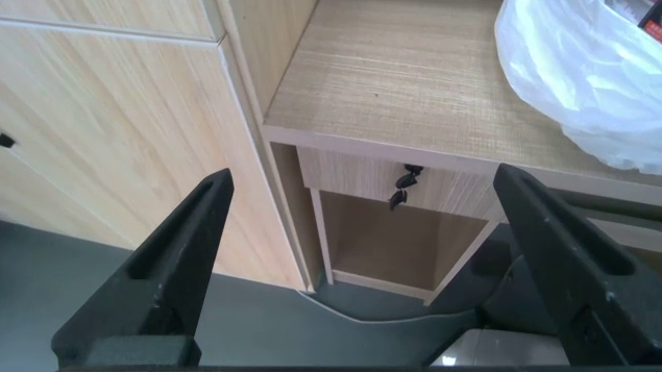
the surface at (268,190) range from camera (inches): 18.9
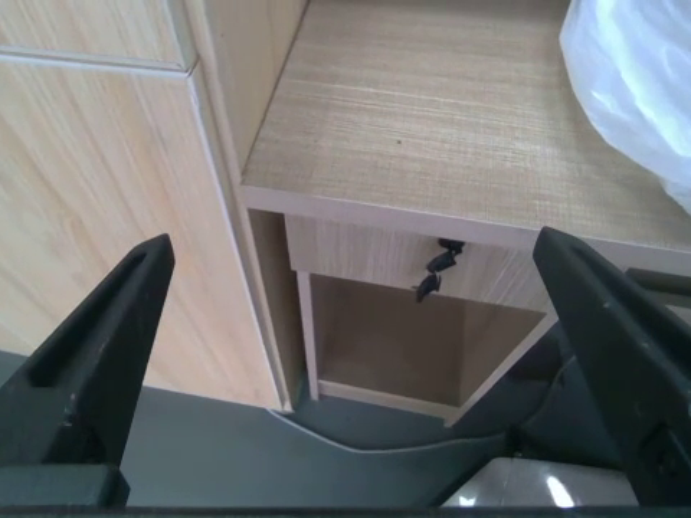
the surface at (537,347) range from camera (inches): 42.0
